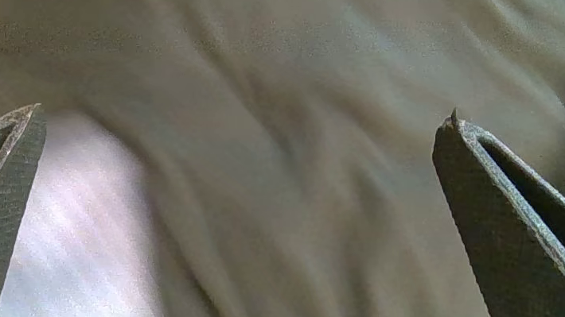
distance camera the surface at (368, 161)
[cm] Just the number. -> 26.8
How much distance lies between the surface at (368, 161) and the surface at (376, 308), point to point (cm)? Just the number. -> 7.1
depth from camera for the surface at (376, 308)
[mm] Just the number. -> 255
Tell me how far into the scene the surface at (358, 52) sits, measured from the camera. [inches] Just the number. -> 11.0
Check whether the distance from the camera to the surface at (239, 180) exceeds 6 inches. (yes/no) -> Yes
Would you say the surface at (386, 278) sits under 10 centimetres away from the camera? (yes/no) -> No
